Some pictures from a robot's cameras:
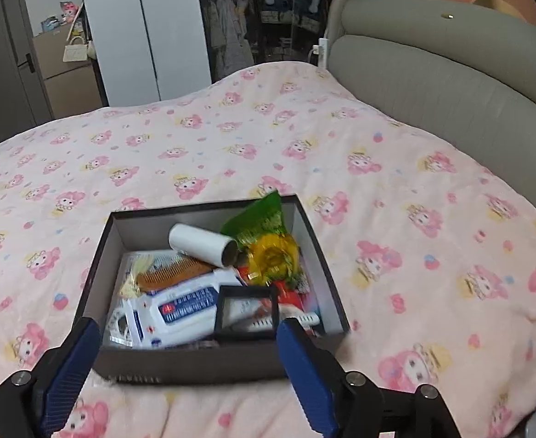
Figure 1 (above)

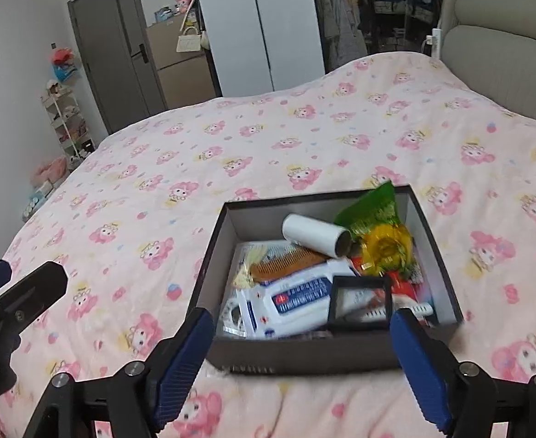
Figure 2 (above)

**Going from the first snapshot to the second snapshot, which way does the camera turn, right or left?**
left

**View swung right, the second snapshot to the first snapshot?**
yes

